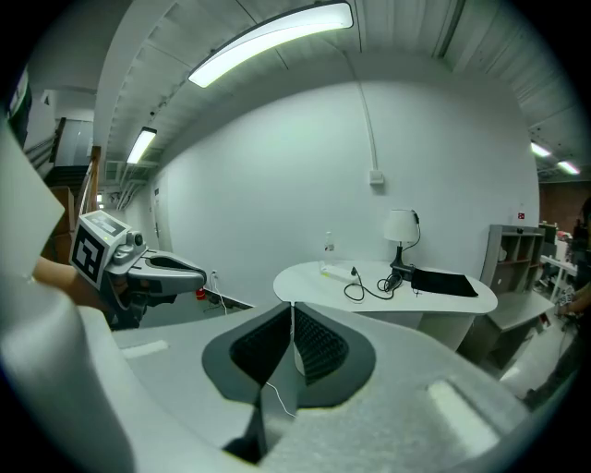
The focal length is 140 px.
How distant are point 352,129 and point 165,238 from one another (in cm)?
339.9

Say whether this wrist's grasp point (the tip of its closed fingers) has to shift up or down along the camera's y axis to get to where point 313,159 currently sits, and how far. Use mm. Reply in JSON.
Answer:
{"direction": "up", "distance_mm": 604}

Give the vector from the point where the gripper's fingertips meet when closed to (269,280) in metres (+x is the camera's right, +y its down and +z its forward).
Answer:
(-0.231, 0.391, 1.182)

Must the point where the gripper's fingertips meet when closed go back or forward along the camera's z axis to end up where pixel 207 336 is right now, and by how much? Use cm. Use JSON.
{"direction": "back", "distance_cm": 5.8}

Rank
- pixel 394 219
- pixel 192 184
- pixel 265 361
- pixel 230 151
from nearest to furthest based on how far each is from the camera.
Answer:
pixel 265 361
pixel 394 219
pixel 230 151
pixel 192 184

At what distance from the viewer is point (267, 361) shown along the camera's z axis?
0.231 ft

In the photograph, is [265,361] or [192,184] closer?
[265,361]

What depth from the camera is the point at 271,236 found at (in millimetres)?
1196

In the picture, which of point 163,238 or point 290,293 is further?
point 163,238

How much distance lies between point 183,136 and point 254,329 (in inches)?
110.24

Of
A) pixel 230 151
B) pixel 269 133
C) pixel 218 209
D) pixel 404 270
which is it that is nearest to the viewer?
pixel 404 270

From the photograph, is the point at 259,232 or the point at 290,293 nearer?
the point at 290,293

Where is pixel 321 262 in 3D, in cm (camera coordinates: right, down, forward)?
(19.7, 20.5, 97.0)

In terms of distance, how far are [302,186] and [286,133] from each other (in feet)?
1.557

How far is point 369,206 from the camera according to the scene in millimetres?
865

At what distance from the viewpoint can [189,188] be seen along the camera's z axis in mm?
1610

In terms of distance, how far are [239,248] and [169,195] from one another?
1.893 m

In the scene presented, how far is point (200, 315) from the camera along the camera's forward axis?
1.382m

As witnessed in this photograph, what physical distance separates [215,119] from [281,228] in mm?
1584

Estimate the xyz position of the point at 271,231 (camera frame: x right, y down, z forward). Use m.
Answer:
(-0.190, -0.022, 1.186)

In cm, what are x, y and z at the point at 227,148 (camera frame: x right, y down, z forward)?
(-69.5, -89.8, 124.8)

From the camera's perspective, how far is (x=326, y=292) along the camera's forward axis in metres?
0.599

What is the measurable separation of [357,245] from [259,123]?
1.342 m

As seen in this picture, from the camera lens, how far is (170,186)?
1870 millimetres

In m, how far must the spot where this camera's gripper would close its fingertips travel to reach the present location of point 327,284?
0.626

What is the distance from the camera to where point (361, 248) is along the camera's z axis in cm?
92.9

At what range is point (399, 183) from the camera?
0.761m
